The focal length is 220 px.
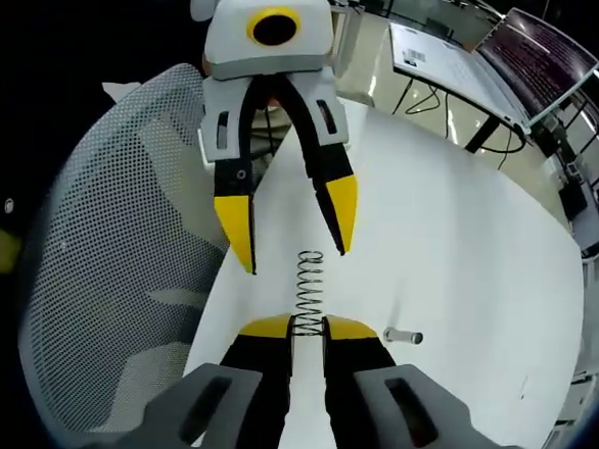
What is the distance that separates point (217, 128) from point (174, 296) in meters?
0.192

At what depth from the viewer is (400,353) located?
0.193m

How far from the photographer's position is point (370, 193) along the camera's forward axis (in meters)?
0.275

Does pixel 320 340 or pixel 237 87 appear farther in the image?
pixel 320 340

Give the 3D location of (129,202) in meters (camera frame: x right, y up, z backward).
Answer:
(-0.152, 0.019, -0.149)

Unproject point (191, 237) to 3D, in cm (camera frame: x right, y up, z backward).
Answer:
(-12.1, -1.4, -22.2)

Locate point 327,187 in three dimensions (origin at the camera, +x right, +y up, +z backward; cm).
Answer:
(1.7, 2.3, -12.9)

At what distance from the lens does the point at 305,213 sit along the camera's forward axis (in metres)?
0.258

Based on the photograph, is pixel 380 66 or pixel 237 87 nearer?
pixel 237 87

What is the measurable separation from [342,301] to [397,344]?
8.4 centimetres

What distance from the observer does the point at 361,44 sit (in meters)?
2.093

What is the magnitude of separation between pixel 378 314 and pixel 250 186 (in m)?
0.190

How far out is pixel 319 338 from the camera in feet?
0.659

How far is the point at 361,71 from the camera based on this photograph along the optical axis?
5.979 ft

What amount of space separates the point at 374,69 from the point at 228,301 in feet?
8.615

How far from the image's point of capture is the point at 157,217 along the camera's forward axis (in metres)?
0.180

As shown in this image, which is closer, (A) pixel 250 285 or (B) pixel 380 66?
(A) pixel 250 285

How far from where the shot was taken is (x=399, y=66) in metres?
0.210

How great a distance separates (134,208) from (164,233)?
43 mm

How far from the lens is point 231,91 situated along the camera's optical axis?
4.55 inches

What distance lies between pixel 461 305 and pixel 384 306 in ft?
0.402

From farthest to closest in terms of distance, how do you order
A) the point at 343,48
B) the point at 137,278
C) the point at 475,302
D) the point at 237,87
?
the point at 343,48 → the point at 475,302 → the point at 137,278 → the point at 237,87

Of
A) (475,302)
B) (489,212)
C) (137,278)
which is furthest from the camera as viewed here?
(489,212)
